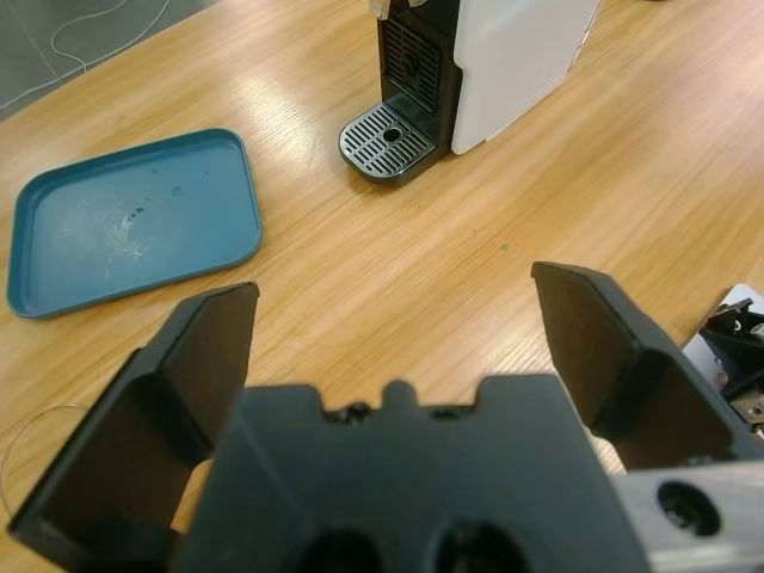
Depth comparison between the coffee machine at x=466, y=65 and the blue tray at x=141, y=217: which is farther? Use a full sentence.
Looking at the coffee machine at x=466, y=65 and the blue tray at x=141, y=217, the one further back is the blue tray.
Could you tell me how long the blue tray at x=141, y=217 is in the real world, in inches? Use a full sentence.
Based on the photo, the length of the blue tray at x=141, y=217 is estimated at 9.6 inches.
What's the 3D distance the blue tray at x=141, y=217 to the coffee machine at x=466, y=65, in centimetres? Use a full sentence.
Going straight from the blue tray at x=141, y=217 to the coffee machine at x=466, y=65 covers 33.5 centimetres.
